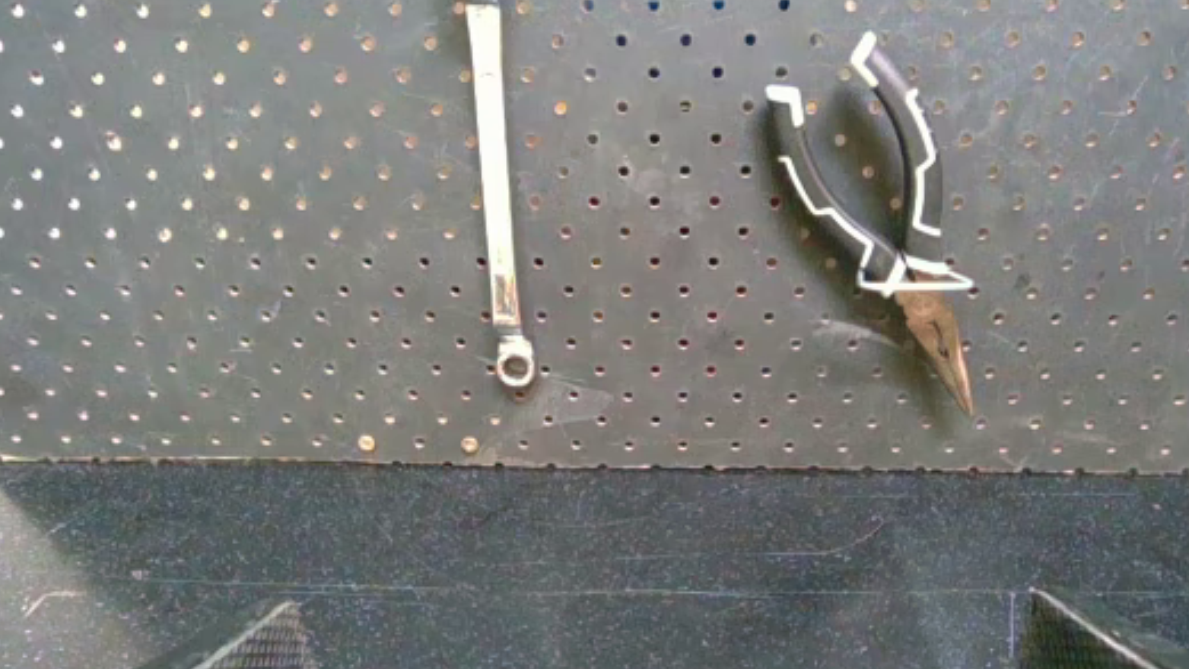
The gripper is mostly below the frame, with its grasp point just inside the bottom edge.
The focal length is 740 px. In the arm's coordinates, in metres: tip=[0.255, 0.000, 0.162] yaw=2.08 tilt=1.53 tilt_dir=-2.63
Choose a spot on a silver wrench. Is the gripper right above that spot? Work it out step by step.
Silver wrench: at (487, 19)
Going straight down, the gripper lands: below the image
Error right in the image ~ -0.080 m
Error up in the image ~ 0.245 m
Image right, in the arm's axes = (cos(yaw), sin(yaw)) = (cos(2.08), sin(2.08)) = (-0.487, 0.873)
Image up, in the arm's axes = (-sin(yaw), cos(yaw)) = (-0.873, -0.487)
Move = error right * image right + error up * image up = -0.080 * (-0.487, 0.873) + 0.245 * (-0.873, -0.487) = (-0.175, -0.189) m
New position = tip + move = (0.255, 0.000) + (-0.175, -0.189) = (0.080, -0.189) m
Distance to move = sqrt((-0.175)**2 + (-0.189)**2) = 0.258 m
Lined up (within 0.02 m)? 0.258 >= 0.02, so no
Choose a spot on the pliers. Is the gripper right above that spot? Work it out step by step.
Pliers: at (907, 272)
Going straight down, the gripper lands: below the image
Error right in the image ~ 0.093 m
Error up in the image ~ 0.225 m
Image right, in the arm's axes = (cos(yaw), sin(yaw)) = (cos(2.08), sin(2.08)) = (-0.487, 0.873)
Image up, in the arm's axes = (-sin(yaw), cos(yaw)) = (-0.873, -0.487)
Move = error right * image right + error up * image up = 0.093 * (-0.487, 0.873) + 0.225 * (-0.873, -0.487) = (-0.242, -0.028) m
New position = tip + move = (0.255, 0.000) + (-0.242, -0.028) = (0.013, -0.028) m
Distance to move = sqrt((-0.242)**2 + (-0.028)**2) = 0.244 m
Lined up (within 0.02 m)? 0.244 >= 0.02, so no
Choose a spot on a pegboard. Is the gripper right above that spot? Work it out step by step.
Pegboard: at (213, 297)
Going straight down, the gripper lands: below the image
Error right in the image ~ -0.218 m
Error up in the image ~ 0.234 m
Image right, in the arm's axes = (cos(yaw), sin(yaw)) = (cos(2.08), sin(2.08)) = (-0.487, 0.873)
Image up, in the arm's axes = (-sin(yaw), cos(yaw)) = (-0.873, -0.487)
Move = error right * image right + error up * image up = -0.218 * (-0.487, 0.873) + 0.234 * (-0.873, -0.487) = (-0.098, -0.304) m
New position = tip + move = (0.255, 0.000) + (-0.098, -0.304) = (0.157, -0.304) m
Distance to move = sqrt((-0.098)**2 + (-0.304)**2) = 0.319 m
Lined up (within 0.02 m)? 0.319 >= 0.02, so no
